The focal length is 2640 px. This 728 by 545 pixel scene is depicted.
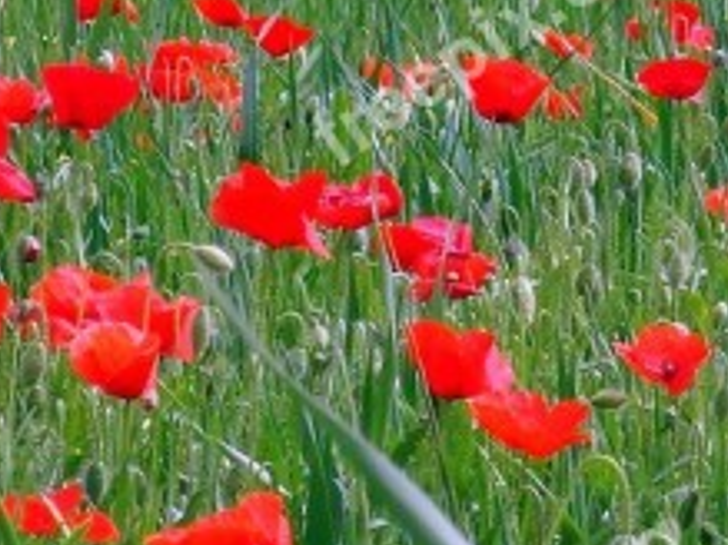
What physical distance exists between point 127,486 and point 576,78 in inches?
53.2

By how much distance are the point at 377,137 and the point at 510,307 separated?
1.70 ft

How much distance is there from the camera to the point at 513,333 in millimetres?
2078

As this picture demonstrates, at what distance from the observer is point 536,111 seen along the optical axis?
2.79m

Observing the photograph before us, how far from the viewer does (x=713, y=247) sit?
2.30m

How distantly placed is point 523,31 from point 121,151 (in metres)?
0.68

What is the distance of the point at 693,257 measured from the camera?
2.12 metres

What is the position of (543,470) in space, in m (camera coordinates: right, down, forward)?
(0.13, 0.14, 1.85)

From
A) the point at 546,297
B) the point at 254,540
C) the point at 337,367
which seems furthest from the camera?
the point at 546,297

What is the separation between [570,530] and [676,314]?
342mm

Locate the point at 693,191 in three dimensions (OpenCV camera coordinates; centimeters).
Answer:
(32, -8, 252)

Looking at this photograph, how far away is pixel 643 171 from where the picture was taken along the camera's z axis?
2592 mm

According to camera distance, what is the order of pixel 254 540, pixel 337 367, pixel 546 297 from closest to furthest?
1. pixel 254 540
2. pixel 337 367
3. pixel 546 297

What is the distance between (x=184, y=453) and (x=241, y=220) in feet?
0.84

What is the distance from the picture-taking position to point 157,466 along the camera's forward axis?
6.16 ft

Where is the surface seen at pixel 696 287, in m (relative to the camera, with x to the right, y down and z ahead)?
(0.28, 0.01, 2.18)

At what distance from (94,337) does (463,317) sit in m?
0.70

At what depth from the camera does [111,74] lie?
212 cm

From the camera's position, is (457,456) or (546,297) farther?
(546,297)

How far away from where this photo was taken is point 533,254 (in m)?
2.41

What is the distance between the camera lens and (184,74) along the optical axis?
254cm

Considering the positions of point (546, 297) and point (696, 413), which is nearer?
point (696, 413)

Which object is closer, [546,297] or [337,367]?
[337,367]
